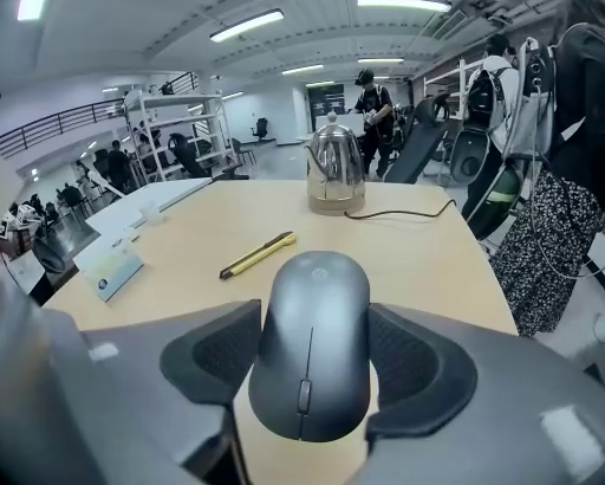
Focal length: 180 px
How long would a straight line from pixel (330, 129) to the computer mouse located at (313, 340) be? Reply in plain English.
Best guess: 41.7 cm.
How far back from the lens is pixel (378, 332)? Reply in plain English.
It's 8.4 cm away.
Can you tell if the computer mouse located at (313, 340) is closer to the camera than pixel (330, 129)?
Yep
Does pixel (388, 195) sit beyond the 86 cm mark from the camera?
Nope
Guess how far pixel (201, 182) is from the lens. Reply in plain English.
87.4 cm from the camera.
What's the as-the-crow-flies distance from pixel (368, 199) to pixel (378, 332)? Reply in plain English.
roughly 45.4 cm
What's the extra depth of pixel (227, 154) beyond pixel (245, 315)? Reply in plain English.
That's about 380.8 cm.
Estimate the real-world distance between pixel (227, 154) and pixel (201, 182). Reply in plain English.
Just about 374.9 cm.
